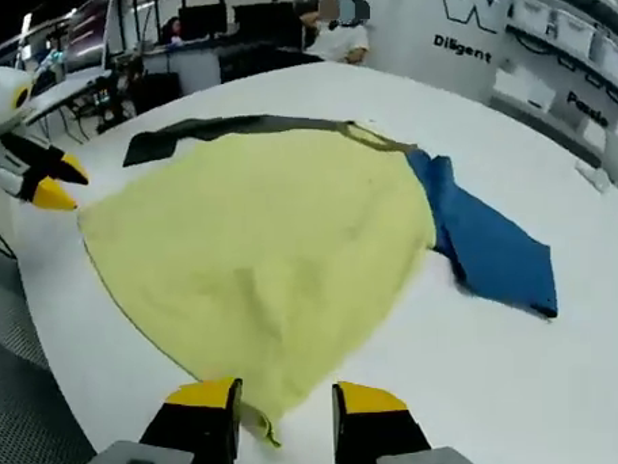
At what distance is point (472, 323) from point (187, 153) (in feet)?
1.390

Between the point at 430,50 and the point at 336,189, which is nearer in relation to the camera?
the point at 336,189

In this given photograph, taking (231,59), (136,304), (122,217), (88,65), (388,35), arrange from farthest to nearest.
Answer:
(388,35), (231,59), (88,65), (122,217), (136,304)

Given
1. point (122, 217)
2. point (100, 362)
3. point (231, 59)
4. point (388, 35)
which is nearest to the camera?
point (100, 362)

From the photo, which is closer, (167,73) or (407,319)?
(407,319)

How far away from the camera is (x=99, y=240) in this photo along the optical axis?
0.253 m

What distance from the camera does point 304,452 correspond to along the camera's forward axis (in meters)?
0.136

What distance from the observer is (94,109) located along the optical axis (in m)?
2.900

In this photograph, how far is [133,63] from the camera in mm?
3135

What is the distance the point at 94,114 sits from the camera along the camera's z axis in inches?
115.68

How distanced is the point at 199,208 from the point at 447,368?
0.284m

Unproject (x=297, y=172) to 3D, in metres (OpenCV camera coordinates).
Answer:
(-0.014, -0.074, 0.352)

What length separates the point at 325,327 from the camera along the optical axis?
0.200m

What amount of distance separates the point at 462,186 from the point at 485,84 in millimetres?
2370

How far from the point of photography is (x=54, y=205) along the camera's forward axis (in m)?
0.193

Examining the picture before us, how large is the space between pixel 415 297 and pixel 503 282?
0.347ft

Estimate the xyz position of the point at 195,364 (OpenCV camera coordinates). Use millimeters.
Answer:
(-78, 92, 173)

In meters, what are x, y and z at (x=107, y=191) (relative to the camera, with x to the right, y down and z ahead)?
(-0.280, -0.061, 0.328)

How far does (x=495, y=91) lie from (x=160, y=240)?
6.869 ft

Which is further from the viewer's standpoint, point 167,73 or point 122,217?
point 167,73

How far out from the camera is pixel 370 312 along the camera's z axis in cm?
21.0

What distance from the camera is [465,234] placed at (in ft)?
0.922

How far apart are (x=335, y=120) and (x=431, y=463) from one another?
1.743 ft
